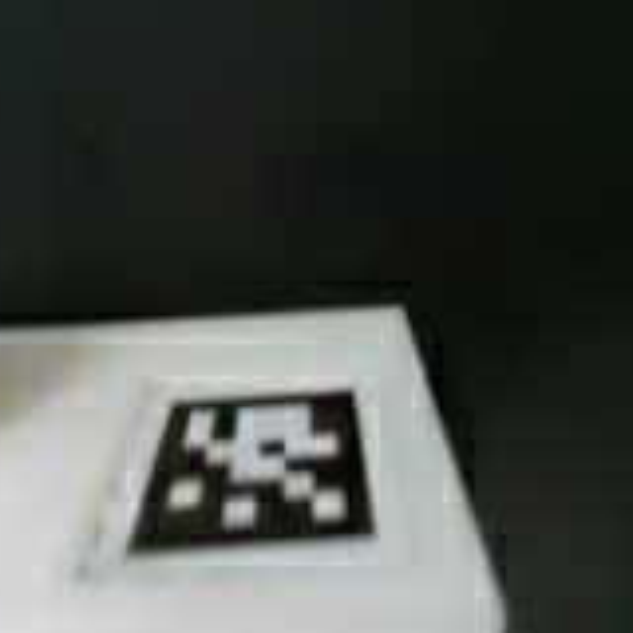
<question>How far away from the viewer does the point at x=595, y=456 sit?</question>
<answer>96mm</answer>
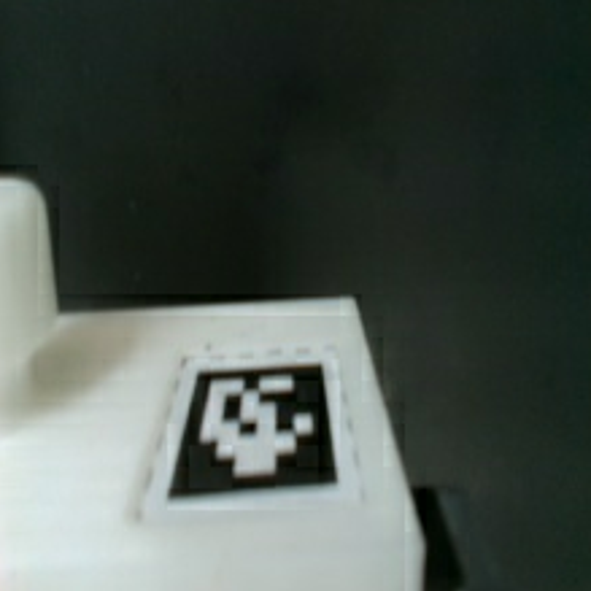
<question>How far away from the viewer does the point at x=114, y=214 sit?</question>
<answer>127mm</answer>
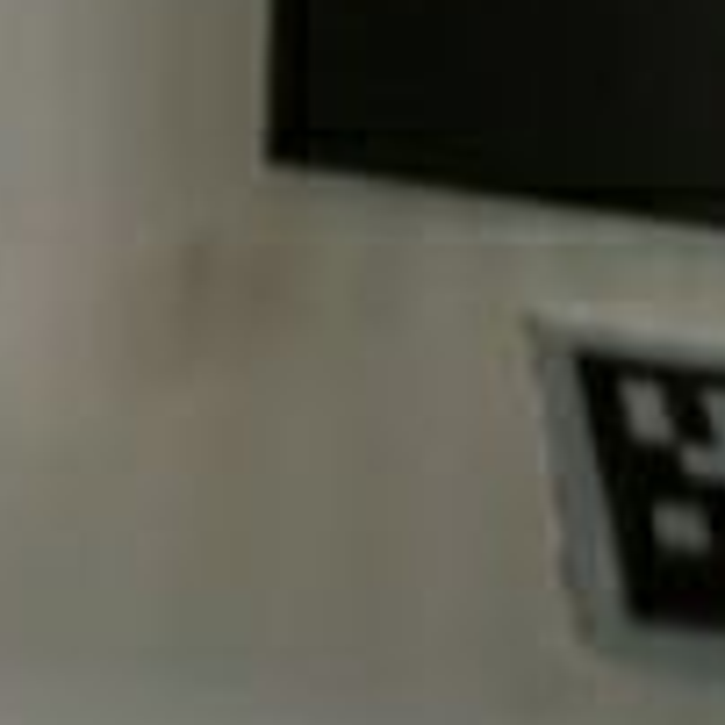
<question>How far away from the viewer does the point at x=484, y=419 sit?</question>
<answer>62mm</answer>
